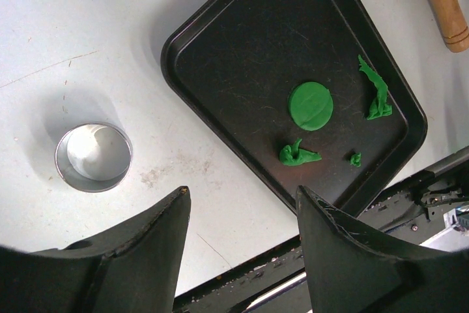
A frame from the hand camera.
[request] Which direction in the image, down or up, should the dough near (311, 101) be moved toward the green crumb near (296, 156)?
1: up
2: down
[reply] 2
[request] To reach the black tray near (249, 48) in this image, which way should the green crumb go vertically?
1: up
2: down
[reply] 1
[request] To narrow the gripper's gap from the dough, is a move to the left or to the right needed?
1: left
2: right
[reply] 2
[request] If the camera-carrying gripper advances 12 cm, do the fingertips stop short of the point even with the dough?
1: No
2: Yes
[reply] 2
[request] In this image, should the gripper shift left or right to widen the gap between itself and the green crumb?
1: right
2: left
[reply] 2
